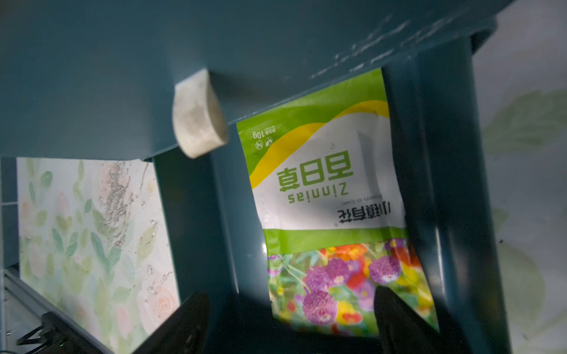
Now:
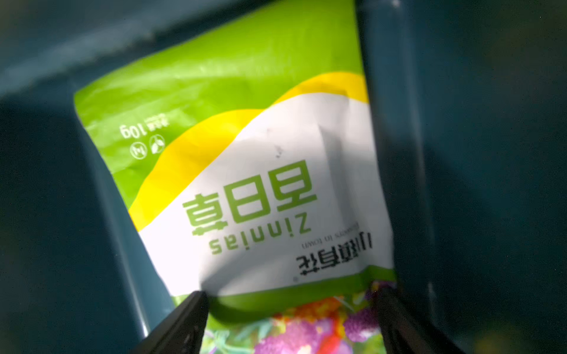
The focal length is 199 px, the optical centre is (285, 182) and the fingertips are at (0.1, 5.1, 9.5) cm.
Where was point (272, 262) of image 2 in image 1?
[322, 212]
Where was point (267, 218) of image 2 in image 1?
[322, 184]
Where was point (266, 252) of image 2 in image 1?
[319, 205]
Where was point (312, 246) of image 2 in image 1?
[348, 204]
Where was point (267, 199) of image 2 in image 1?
[323, 172]
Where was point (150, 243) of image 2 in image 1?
[257, 196]
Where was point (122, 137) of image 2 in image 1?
[253, 138]
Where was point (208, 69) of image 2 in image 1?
[299, 103]
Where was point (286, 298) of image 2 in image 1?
[329, 237]
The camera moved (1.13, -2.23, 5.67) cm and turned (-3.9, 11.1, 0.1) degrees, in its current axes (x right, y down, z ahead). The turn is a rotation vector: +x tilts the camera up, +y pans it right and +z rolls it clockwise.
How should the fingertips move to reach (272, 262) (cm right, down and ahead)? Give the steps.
Same point in image 1: (322, 212)
Lens distortion: small
Without the rotation = (322, 212) rotated by (3.9, -11.1, -0.1) degrees = (283, 198)
Parallax in y = 198 − 262 = -64 px
Pixels from centre = 198 − 182 = 16 px
Depth = (focal length × move down − pixels from centre × move ahead) / parallax = (199 × (-2.23) − 16 × 5.67) / (-64) = (-443.77 − 90.72) / (-64) = -534.49 / (-64) = 8.4 cm
Right of the camera ≈ -0.6 cm
Down from the camera ≈ 3.1 cm
Offset = (right, down, depth) − fingertips = (-0.6, 3.1, 8.4) − (0.1, 5.1, 9.5) = (-0.7, -2.0, -1.1) cm
Between the fingers? no
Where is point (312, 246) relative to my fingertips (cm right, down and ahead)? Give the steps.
Same point in image 1: (348, 204)
Lens distortion: small
Without the rotation = (348, 204) rotated by (3.9, -11.1, -0.1) degrees = (307, 190)
Parallax in y = 190 − 246 = -56 px
Pixels from centre = 190 − 182 = 8 px
Depth = (focal length × move down − pixels from centre × move ahead) / parallax = (199 × (-2.23) − 8 × 5.67) / (-56) = (-443.77 − 45.36) / (-56) = -489.13 / (-56) = 8.7 cm
Right of the camera ≈ 1.2 cm
Down from the camera ≈ 2.6 cm
Offset = (right, down, depth) − fingertips = (1.2, 2.6, 8.7) − (0.1, 5.1, 9.5) = (1.1, -2.5, -0.8) cm
Between the fingers? no
